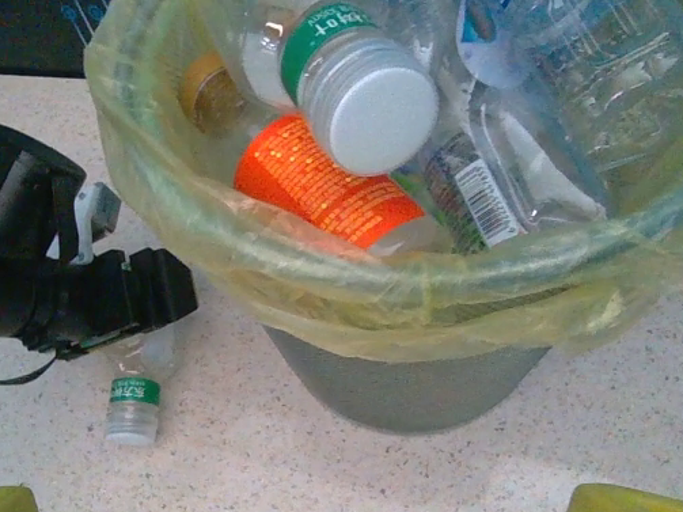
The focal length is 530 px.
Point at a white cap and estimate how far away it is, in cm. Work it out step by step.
Location: (370, 102)
Endpoints: (325, 59), (417, 151)
Size in the image = √((417 − 325)² + (151 − 59)²) = 130 px
Actual size ≈ 4.2 cm
Distance from the camera = focal length × actual size ÷ size in the image = 530 × 4.2 ÷ 130 = 17.1 cm
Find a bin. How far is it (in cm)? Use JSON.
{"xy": [406, 342], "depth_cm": 18.4}
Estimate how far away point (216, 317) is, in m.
0.49
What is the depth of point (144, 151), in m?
0.20
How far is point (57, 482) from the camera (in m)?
0.44
